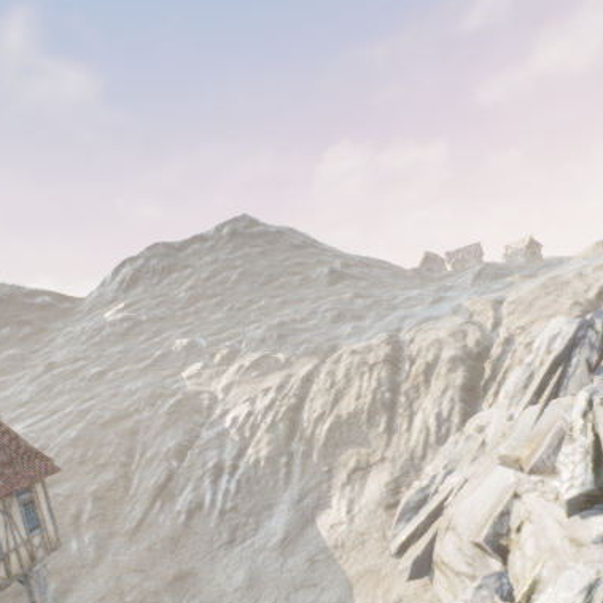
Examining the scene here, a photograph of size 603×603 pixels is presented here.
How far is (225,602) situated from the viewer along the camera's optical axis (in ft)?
94.5

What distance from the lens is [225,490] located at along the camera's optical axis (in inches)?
1539

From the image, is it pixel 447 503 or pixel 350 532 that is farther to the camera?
pixel 350 532

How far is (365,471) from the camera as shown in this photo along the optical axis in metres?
36.8

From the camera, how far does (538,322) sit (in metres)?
44.7

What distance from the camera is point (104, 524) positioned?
38.4m

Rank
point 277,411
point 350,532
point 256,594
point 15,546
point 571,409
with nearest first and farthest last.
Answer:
point 15,546 < point 571,409 < point 256,594 < point 350,532 < point 277,411

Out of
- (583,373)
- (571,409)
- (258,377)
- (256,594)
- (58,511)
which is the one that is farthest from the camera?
(258,377)

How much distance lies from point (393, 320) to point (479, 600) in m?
48.0

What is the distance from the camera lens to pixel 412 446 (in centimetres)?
3719

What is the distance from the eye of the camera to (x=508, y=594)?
20136mm

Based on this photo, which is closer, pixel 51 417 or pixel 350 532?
pixel 350 532

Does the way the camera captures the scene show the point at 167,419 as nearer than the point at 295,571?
No

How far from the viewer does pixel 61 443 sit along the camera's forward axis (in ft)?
169

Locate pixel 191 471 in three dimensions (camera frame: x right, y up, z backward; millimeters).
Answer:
(-9680, -15092, -42333)

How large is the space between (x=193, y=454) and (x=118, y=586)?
1454 cm

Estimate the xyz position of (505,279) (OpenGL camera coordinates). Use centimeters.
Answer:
(2581, 215, -6851)

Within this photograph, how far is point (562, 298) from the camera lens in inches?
1896

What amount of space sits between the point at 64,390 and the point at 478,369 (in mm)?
55342

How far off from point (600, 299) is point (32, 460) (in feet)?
147

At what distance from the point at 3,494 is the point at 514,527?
2112 cm

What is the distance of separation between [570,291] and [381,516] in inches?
1159

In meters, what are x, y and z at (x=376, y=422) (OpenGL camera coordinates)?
(6.08, -10.27, -41.66)
